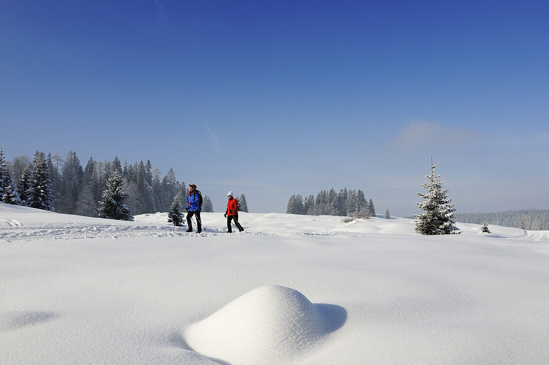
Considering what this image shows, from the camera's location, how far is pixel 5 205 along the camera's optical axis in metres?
19.7

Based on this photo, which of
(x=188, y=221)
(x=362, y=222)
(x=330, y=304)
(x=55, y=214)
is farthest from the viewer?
(x=362, y=222)

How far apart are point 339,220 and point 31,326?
29.8m

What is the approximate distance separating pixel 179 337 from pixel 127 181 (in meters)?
77.5

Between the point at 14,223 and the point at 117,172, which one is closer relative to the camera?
the point at 14,223

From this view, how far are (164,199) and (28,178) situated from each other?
134 ft

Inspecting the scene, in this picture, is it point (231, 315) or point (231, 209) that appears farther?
point (231, 209)

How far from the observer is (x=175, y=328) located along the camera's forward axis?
298cm

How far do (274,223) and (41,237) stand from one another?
66.3 feet

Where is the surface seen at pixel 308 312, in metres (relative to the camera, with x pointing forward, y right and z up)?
(2.77, 0.32, -1.24)

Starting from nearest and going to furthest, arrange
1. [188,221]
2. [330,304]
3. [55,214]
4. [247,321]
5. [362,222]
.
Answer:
1. [247,321]
2. [330,304]
3. [188,221]
4. [55,214]
5. [362,222]

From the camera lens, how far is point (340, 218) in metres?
34.1

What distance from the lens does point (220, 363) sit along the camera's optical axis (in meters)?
2.35

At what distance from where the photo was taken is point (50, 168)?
64062 millimetres

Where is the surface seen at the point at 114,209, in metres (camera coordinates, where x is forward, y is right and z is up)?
(29.83, -16.50, -2.77)

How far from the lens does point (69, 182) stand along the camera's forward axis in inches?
2608

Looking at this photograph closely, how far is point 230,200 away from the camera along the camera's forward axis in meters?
11.6

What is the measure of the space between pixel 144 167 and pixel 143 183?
1268 cm

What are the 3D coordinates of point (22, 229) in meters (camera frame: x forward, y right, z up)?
(10.34, -8.99, -1.67)

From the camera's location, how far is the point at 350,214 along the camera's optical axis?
37500 millimetres

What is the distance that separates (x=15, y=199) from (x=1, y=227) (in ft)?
98.0

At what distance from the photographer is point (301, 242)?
24.4 feet

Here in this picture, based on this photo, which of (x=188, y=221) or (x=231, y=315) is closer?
(x=231, y=315)
